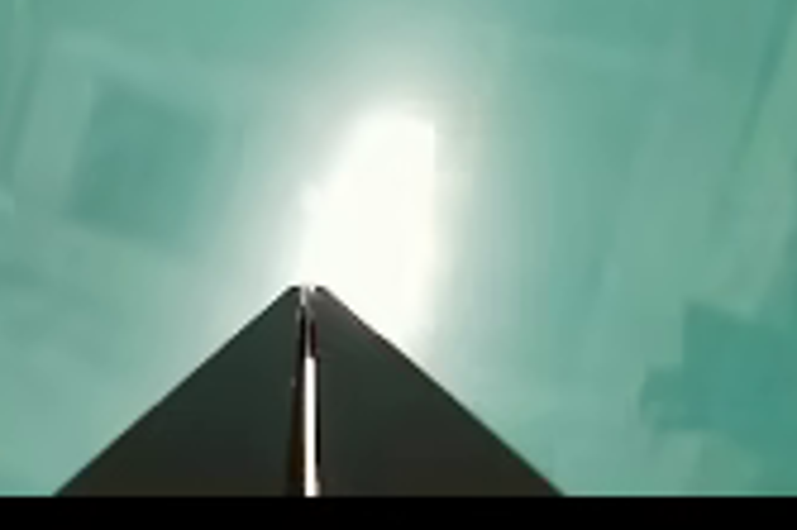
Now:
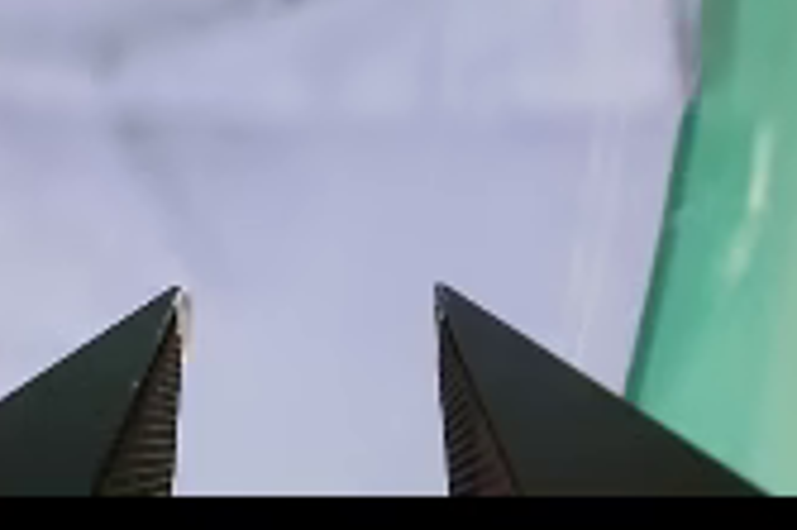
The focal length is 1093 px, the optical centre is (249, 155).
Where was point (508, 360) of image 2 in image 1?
on the gripper
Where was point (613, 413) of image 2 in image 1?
on the gripper
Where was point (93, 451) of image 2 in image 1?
on the gripper
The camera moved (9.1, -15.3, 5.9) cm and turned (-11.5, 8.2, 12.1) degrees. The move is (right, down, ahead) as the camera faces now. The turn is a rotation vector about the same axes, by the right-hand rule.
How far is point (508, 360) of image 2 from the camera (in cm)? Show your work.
Same point in image 1: it moves with the camera, so can't triangulate
Depth by eye ≈ 13.5 cm
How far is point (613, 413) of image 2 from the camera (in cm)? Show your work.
Same point in image 1: it moves with the camera, so can't triangulate
Depth by eye ≈ 11.9 cm
